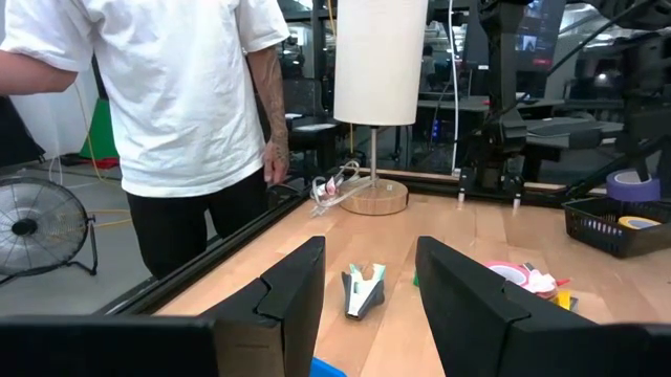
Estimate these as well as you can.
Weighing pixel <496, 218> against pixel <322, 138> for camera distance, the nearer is pixel <496, 218>.
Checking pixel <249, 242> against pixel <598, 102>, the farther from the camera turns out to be pixel <598, 102>.
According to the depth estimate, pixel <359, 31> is 22.2 inches from the camera.
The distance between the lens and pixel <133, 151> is 25.9 inches.
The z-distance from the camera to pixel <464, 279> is 3.0 inches.
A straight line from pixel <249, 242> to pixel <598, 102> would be 144.2 inches long.
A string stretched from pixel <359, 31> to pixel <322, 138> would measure 71.9 inches.
